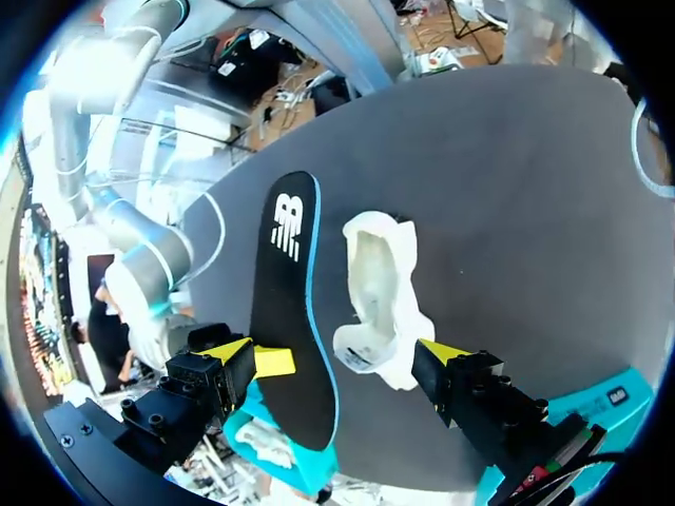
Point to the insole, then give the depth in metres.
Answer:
(290, 306), 0.165 metres

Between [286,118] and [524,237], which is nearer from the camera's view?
[524,237]

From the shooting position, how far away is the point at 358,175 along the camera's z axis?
0.391 meters

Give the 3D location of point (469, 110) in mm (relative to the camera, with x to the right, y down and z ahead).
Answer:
(234, -258, 272)

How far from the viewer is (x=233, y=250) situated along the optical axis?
59.6 centimetres

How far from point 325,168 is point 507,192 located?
13.47 inches

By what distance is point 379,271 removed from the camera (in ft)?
0.975

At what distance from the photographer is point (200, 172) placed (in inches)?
74.02

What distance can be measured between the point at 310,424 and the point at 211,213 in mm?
716

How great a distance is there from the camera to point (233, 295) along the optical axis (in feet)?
1.994

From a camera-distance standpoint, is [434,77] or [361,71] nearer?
[434,77]

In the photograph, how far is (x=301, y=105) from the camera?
4.597 feet

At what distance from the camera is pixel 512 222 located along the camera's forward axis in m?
0.259

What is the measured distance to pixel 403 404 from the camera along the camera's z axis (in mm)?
355

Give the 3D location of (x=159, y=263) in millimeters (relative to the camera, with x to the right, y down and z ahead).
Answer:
(-275, 8, 270)

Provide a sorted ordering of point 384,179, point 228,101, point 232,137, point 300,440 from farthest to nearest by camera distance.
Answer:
point 232,137
point 228,101
point 384,179
point 300,440

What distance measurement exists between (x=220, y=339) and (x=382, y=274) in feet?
0.707

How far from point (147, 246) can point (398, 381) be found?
0.451 meters
